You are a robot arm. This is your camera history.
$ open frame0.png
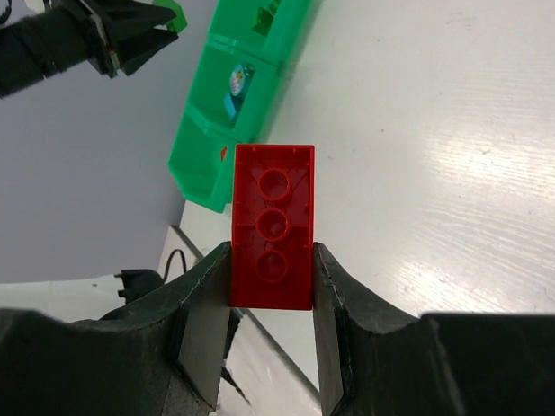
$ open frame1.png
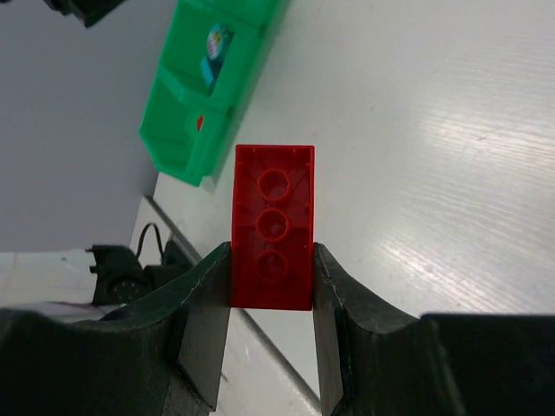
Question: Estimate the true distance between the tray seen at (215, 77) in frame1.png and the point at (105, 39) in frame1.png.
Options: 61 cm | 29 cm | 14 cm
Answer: 29 cm

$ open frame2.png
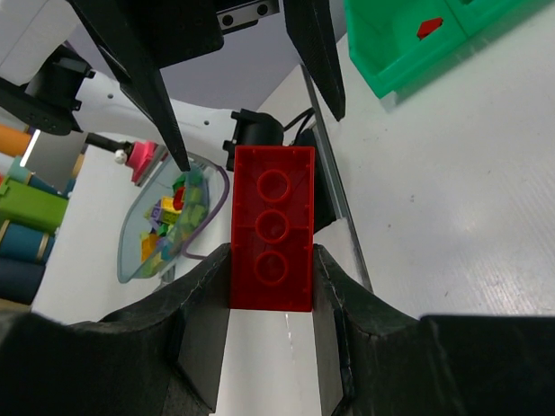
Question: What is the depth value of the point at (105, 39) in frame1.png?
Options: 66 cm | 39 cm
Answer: 66 cm

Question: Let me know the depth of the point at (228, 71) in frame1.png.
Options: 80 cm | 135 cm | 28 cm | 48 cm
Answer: 48 cm

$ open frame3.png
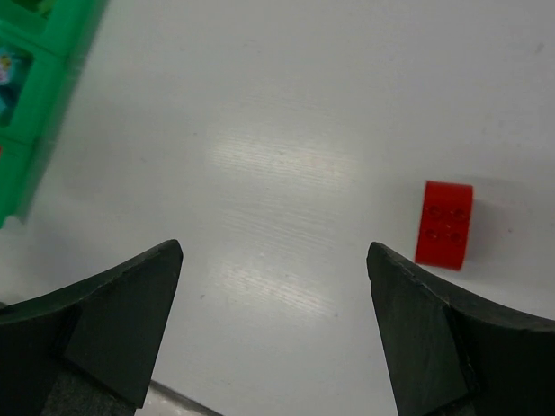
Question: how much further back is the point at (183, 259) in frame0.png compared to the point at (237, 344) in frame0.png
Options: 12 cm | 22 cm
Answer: 22 cm

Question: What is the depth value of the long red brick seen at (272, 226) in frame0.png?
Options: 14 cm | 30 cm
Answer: 14 cm

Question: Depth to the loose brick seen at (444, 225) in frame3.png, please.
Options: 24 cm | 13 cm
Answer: 24 cm

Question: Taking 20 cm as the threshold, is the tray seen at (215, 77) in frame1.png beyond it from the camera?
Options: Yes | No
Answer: Yes

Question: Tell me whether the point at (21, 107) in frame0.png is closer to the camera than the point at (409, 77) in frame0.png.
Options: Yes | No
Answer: No

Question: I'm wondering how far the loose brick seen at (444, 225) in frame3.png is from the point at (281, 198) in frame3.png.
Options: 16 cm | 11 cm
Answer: 16 cm

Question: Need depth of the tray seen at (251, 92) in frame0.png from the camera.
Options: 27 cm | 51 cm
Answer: 51 cm

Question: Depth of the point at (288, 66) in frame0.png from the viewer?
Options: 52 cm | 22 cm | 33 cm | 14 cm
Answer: 52 cm

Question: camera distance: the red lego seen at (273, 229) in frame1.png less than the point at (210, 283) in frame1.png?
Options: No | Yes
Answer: No

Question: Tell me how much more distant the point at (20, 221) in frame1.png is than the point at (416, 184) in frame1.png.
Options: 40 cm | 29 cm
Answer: 40 cm

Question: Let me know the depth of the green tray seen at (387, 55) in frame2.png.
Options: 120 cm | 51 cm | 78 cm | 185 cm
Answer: 51 cm

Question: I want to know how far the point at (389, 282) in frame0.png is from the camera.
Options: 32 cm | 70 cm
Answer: 32 cm

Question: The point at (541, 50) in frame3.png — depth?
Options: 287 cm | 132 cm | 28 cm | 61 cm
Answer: 28 cm

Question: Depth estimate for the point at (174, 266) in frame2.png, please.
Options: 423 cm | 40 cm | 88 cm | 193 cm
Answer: 88 cm

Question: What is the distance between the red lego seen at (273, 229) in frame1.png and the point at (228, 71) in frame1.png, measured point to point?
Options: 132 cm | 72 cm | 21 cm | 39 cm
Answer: 39 cm

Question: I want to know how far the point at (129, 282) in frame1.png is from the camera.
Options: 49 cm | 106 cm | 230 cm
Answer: 49 cm

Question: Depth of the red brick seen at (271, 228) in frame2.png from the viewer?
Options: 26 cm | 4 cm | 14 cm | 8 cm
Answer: 14 cm

